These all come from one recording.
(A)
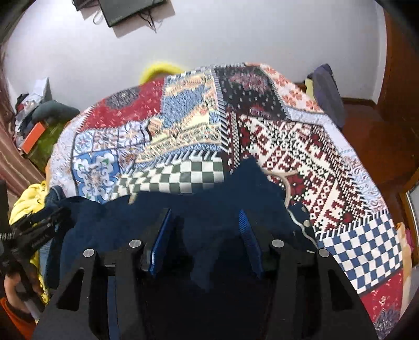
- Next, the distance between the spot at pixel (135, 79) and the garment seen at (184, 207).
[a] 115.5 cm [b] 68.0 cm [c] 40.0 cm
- a
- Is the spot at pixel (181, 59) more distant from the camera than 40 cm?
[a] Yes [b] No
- a
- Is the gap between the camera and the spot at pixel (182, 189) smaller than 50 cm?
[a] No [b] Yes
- b
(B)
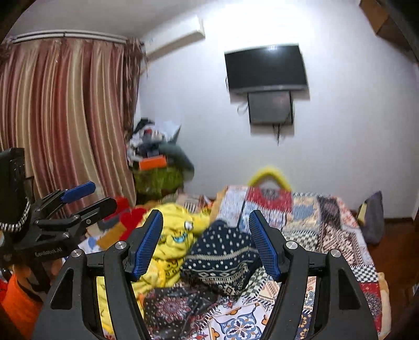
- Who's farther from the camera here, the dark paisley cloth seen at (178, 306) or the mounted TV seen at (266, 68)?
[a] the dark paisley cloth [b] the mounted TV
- b
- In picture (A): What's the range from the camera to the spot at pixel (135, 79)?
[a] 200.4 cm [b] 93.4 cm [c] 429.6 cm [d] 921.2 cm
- b
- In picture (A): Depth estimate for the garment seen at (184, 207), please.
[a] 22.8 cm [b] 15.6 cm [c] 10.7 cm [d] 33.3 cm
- b
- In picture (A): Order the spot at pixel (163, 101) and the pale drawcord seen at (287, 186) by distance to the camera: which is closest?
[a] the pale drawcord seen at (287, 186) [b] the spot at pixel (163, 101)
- a
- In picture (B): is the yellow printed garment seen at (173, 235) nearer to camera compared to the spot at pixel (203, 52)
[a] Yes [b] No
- a
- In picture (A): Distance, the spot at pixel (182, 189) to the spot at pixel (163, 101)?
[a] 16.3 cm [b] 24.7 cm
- b
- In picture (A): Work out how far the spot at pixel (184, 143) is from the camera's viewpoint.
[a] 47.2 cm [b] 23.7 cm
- b
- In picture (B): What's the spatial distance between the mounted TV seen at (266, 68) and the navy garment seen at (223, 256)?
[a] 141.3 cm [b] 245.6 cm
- a
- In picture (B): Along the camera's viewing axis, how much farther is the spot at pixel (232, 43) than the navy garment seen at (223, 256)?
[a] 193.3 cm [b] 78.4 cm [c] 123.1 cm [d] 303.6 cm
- b
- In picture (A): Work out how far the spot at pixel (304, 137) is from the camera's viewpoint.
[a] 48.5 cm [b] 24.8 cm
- b
